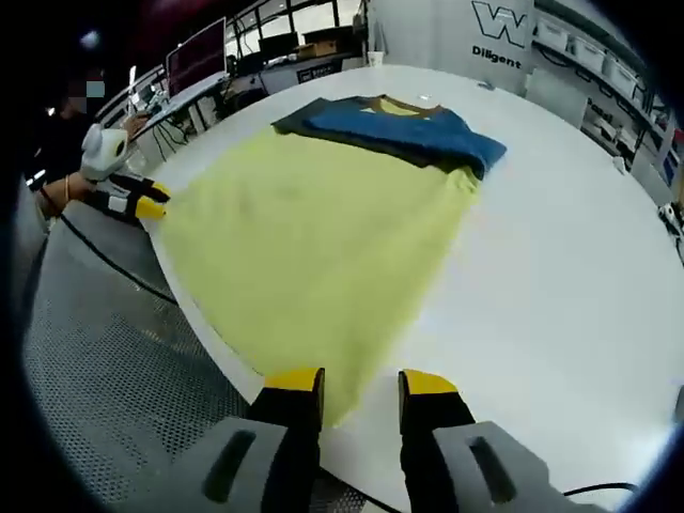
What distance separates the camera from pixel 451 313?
14.6 centimetres

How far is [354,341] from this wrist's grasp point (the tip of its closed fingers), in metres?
0.017

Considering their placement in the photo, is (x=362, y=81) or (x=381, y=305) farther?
(x=362, y=81)

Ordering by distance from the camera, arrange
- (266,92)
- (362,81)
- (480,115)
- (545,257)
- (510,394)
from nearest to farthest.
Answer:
1. (510,394)
2. (545,257)
3. (480,115)
4. (362,81)
5. (266,92)

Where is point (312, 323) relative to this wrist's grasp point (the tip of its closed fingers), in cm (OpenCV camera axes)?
(-3.7, -1.5, 2.3)

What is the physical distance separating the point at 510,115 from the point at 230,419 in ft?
2.255

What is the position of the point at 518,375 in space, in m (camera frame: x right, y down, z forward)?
(0.118, 0.078, 0.112)

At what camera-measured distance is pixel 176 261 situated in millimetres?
200

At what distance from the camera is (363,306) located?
0.153 metres

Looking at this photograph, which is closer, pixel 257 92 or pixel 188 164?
pixel 188 164

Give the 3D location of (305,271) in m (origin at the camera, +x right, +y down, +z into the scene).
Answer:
(-0.035, 0.006, 0.172)

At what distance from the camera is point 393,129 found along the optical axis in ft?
0.906

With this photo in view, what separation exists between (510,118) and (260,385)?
2.187 ft

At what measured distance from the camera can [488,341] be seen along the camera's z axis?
13.0cm

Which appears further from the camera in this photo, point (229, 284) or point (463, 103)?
point (463, 103)

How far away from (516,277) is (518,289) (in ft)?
0.036

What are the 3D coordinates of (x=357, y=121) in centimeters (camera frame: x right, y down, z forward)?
(1.1, -22.6, 30.6)

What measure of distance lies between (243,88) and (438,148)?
3.128 m

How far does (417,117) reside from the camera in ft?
1.013

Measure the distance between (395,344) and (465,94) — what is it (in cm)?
69.0

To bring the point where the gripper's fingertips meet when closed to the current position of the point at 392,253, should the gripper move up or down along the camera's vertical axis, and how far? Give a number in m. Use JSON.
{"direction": "up", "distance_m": 0.064}

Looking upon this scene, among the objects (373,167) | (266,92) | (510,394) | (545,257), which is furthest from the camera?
(266,92)

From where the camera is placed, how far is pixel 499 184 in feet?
0.708

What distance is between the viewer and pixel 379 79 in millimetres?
540

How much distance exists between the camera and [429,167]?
0.230 meters

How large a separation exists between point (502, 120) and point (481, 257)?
42.9cm

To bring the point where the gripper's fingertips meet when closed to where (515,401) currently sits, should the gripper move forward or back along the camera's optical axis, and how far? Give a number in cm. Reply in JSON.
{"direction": "back", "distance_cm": 2.5}
